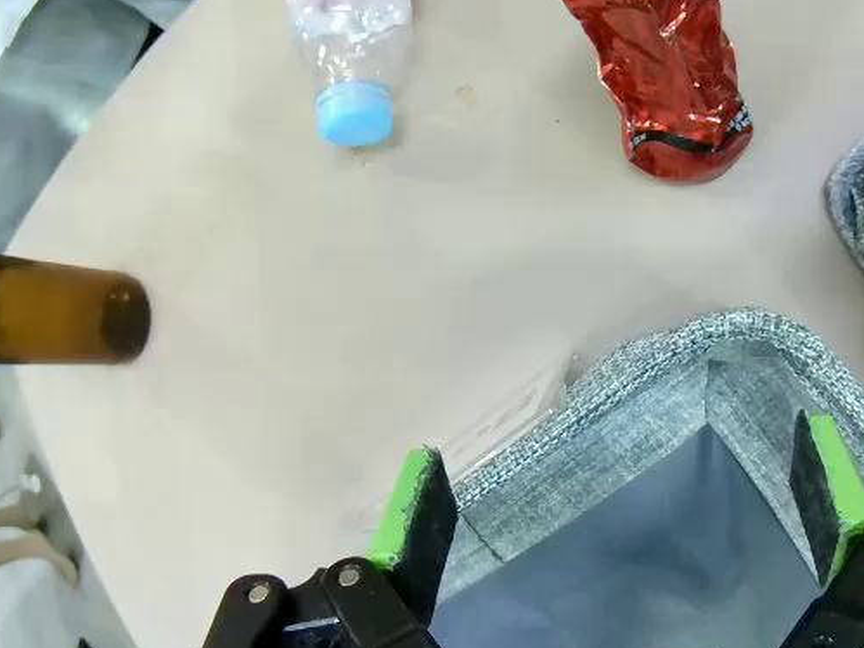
1. the small blue cap at <352, 110> broader than 2 centimetres
Yes or no?
yes
2. From this vantage point, how far off is the brown bottle at <16, 309>, in centimetres? Reply in plain English.
The distance between the lens and the brown bottle at <16, 309> is 23.5 centimetres.
